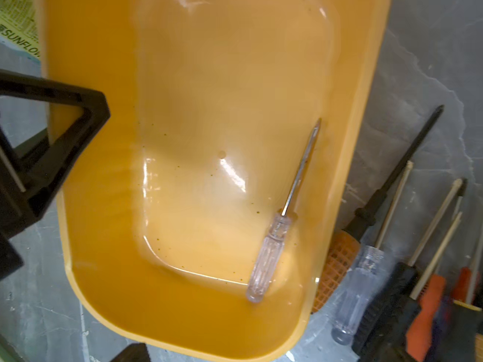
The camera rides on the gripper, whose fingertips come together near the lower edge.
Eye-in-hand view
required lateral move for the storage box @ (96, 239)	left
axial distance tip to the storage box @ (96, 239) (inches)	3.7
